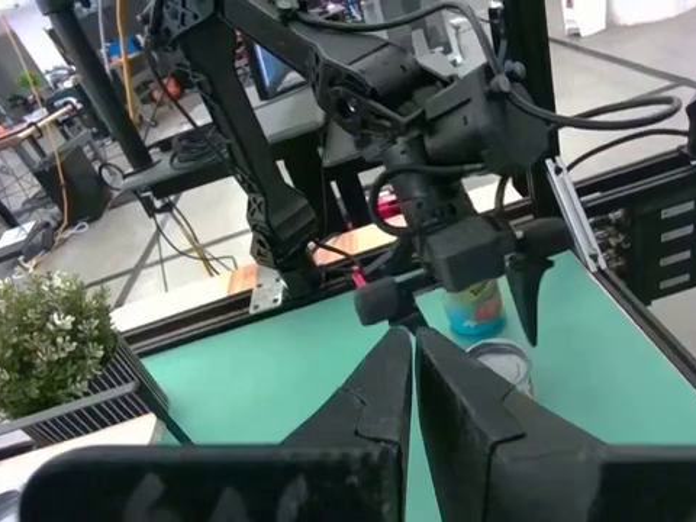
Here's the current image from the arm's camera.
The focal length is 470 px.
<question>camera to the spot at x=321, y=303 distance pls
(Unit: inches) Just the number.</question>
<answer>26.6</answer>
<question>Work out whether the spot at x=319, y=65 or the spot at x=676, y=179 is the more distant one.</question>
<answer>spot at x=676, y=179</answer>
<question>Work out which of the spot at x=312, y=492 and the spot at x=405, y=203 is closer to the camera.</question>
<answer>spot at x=312, y=492</answer>
<question>Checking: how far is the spot at x=427, y=180 from my camera right now in inches? Just the number.</question>
<answer>14.6</answer>
